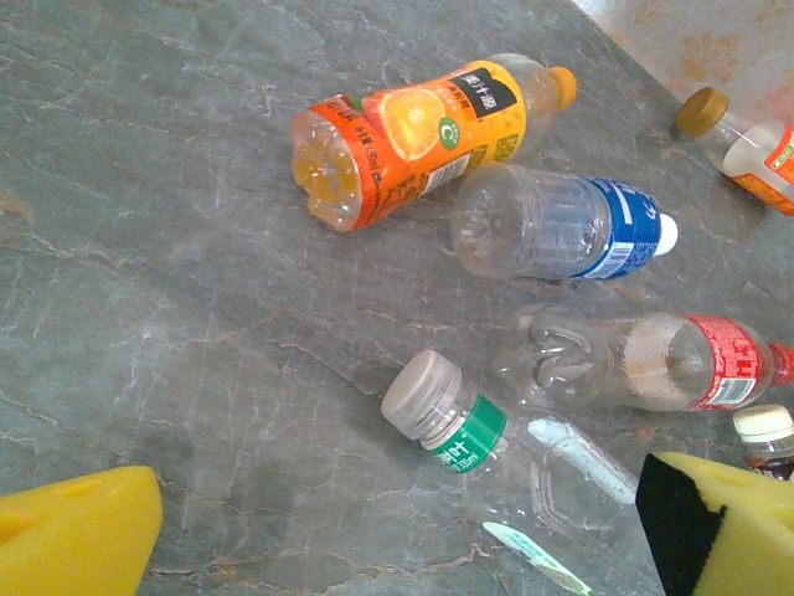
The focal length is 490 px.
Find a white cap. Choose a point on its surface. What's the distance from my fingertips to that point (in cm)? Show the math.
Where the fingertips would meet: pixel (397, 479), depth ≈ 9.4 cm
White cap: pixel (759, 422), depth ≈ 34.9 cm
Ahead = object depth − fingertip depth = 34.9 − 9.4 = 25.5 cm
Right of the fingertips ≈ 26.5 cm
Down from the fingertips ≈ 5.5 cm
Distance = √(ahead² + right² + down²) = √(25.5² + 26.5² + 5.5²) = 37.2 cm
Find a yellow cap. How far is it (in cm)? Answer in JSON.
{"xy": [704, 108], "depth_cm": 42.1}
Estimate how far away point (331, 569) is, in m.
0.220
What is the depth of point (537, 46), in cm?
40.4
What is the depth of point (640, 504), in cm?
9.3
